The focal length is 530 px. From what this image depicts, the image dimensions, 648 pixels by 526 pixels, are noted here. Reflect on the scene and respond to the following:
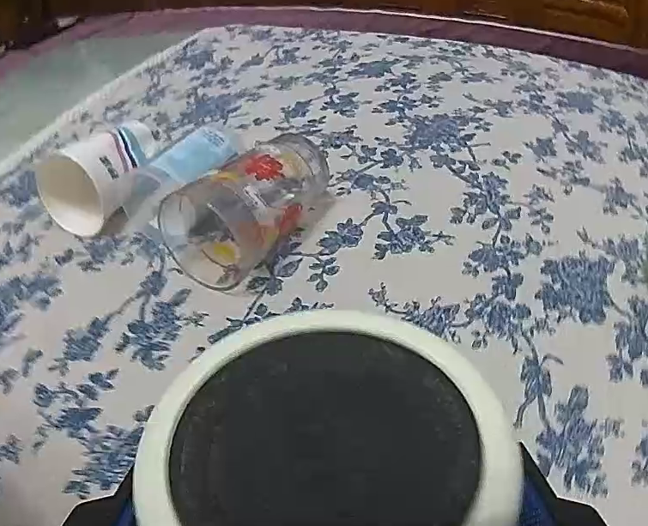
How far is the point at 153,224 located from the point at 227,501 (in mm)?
317

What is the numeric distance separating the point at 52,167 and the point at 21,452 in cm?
21.1

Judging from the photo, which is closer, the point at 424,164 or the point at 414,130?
the point at 424,164

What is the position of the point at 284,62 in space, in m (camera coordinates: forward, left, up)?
(0.618, 0.049, 0.248)

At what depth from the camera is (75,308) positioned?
0.312m

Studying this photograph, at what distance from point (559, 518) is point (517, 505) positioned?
0.037 ft

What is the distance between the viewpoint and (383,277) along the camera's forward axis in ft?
1.027

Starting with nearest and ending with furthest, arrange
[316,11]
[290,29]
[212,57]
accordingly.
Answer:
[212,57] < [290,29] < [316,11]

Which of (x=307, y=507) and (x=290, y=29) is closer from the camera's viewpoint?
(x=307, y=507)

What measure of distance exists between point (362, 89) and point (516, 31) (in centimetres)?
76.1

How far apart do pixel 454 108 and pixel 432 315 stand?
282mm

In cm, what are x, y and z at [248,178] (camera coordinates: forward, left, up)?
(30.1, 4.3, 4.9)

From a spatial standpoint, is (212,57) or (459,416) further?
(212,57)

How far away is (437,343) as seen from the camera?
100mm

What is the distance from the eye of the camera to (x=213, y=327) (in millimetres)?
291

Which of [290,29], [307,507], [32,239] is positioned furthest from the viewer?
[290,29]

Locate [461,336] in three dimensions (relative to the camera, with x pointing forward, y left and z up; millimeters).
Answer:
(275, -73, -39)

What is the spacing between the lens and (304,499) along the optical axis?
0.251 ft

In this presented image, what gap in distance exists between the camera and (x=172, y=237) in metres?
0.355

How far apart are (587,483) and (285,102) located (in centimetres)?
44.1

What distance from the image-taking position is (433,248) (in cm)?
33.2

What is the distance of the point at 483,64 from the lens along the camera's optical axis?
0.589m

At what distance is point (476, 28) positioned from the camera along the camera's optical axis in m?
1.082
